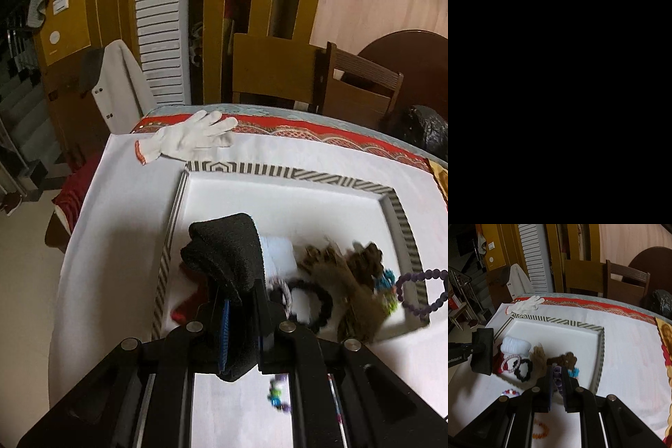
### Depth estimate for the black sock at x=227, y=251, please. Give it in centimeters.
11.1 cm

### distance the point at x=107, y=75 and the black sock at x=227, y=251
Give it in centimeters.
85.5 cm

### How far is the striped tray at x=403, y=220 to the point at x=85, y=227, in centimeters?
47.9 cm

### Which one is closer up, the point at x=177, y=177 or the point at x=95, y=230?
the point at x=95, y=230

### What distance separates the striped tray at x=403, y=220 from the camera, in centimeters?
23.5 cm

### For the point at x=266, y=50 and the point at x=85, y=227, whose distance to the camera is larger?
the point at x=266, y=50

